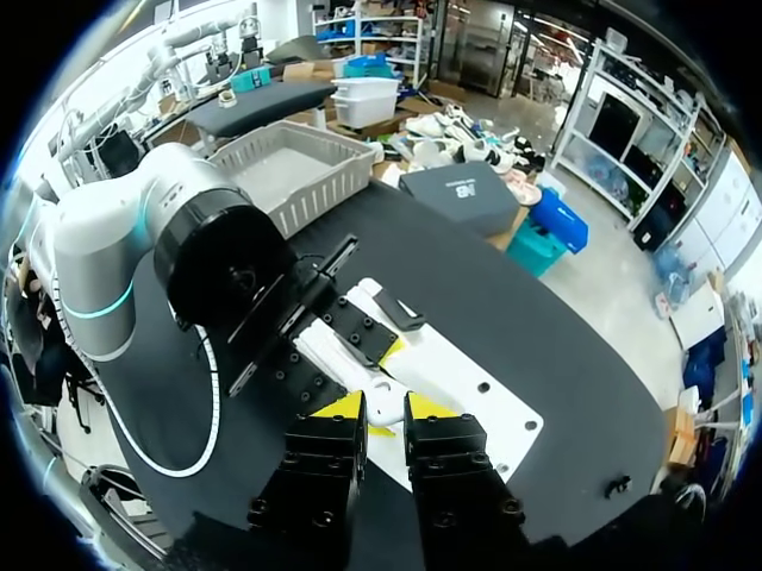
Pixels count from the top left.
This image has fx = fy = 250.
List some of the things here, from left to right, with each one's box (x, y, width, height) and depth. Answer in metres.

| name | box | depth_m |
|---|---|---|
| grey plastic crate | [210, 121, 164, 117] | 0.471 |
| white plastic bin | [331, 93, 65, 35] | 1.284 |
| white plastic bin | [332, 77, 67, 22] | 1.150 |
| cardboard box | [396, 96, 48, 18] | 1.928 |
| grey shoe box | [400, 162, 119, 75] | 0.633 |
| cardboard box | [427, 80, 40, 22] | 1.941 |
| teal box | [506, 220, 61, 57] | 1.009 |

